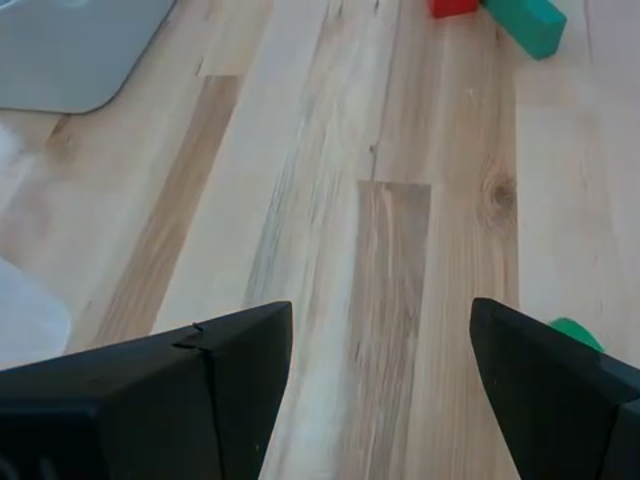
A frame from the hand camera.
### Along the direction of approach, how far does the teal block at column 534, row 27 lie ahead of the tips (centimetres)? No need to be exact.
19

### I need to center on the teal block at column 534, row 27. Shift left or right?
right

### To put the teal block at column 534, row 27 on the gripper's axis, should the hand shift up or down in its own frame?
up

